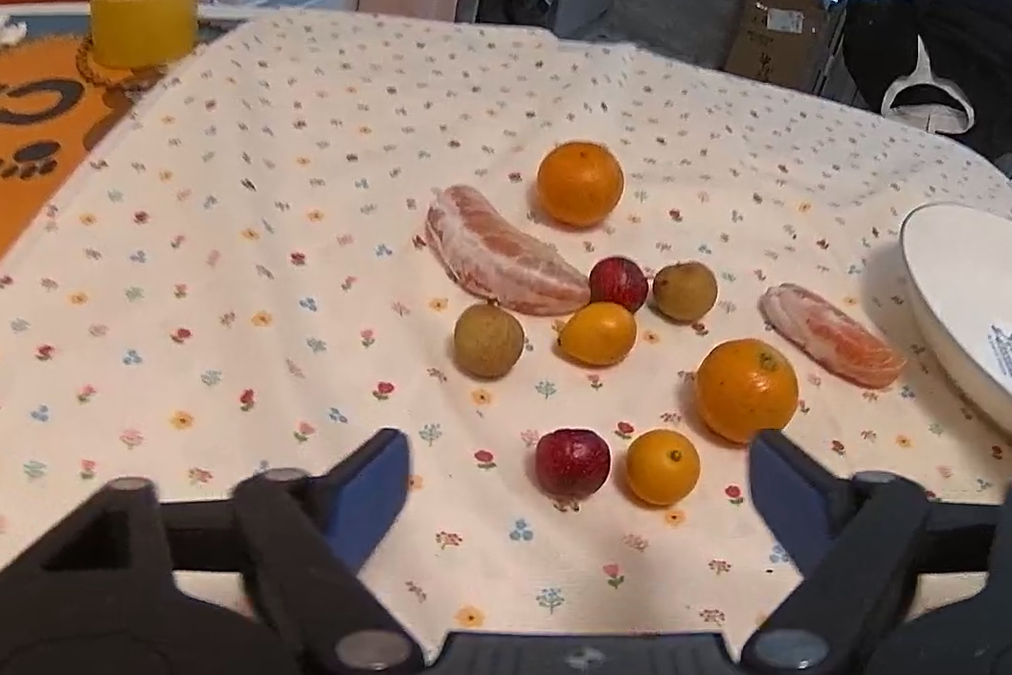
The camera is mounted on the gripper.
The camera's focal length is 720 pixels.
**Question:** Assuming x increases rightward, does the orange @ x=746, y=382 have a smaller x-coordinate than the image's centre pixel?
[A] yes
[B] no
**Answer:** B

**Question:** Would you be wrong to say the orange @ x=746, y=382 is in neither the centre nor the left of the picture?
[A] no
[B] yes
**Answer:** A

